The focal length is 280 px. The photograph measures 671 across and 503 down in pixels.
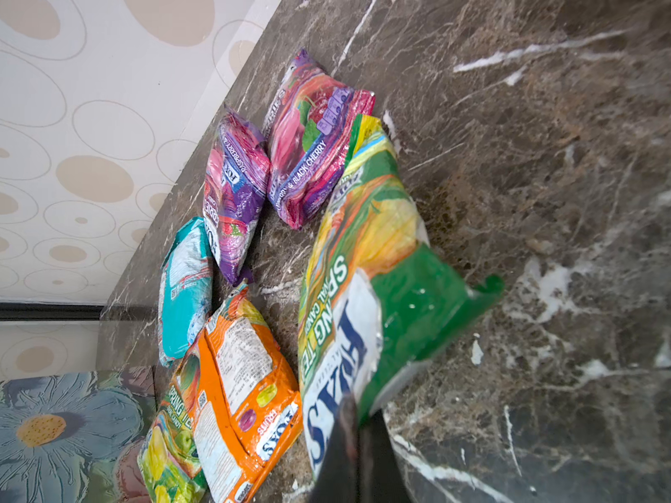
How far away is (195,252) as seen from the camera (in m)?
0.356

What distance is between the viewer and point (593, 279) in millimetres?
115

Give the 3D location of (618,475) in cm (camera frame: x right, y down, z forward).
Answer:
(11.1, 8.2, 10.1)

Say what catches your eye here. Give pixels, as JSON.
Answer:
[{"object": "green packet", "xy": [372, 243]}]

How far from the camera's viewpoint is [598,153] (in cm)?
12.0

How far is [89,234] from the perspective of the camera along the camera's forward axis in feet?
2.124

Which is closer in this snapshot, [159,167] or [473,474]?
[473,474]

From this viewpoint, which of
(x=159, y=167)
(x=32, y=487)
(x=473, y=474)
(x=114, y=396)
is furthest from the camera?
(x=159, y=167)

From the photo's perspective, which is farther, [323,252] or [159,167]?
[159,167]

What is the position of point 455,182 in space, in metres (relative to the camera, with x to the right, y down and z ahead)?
(0.074, -0.039, 0.166)

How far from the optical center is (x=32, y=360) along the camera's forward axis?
72.9 centimetres

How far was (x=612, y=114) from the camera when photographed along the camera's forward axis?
4.65 inches

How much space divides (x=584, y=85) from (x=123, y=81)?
0.564 m

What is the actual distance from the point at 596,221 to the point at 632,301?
0.034m

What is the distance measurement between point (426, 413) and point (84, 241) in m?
0.779

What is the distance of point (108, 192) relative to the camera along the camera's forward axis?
1.913ft

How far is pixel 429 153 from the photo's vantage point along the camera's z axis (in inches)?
7.16

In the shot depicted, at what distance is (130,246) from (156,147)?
10.99 inches
